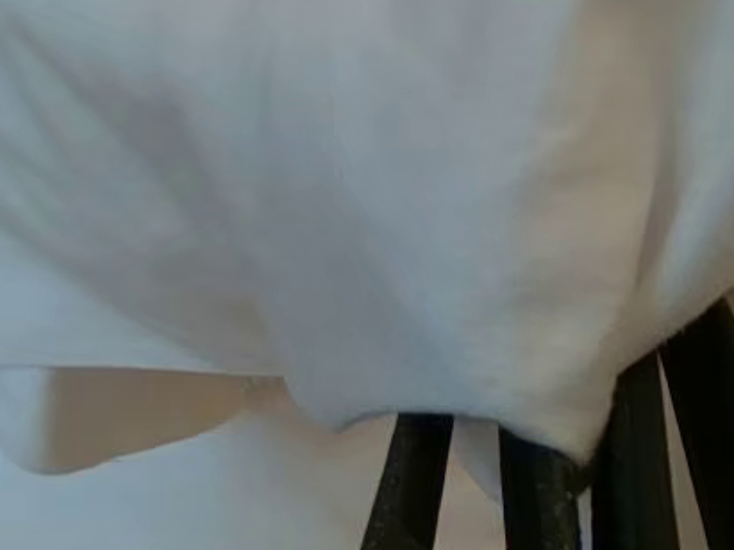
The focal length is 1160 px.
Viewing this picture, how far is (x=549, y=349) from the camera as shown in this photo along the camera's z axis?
93 millimetres

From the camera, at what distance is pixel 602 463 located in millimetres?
94

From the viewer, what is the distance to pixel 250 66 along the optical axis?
10.3 centimetres

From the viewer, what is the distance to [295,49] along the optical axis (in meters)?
0.101

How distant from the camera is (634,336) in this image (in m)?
0.094

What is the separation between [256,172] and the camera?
10.5 cm

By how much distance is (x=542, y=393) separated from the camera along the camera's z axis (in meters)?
0.092

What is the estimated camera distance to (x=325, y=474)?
0.286m

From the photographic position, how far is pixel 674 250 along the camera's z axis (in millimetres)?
95
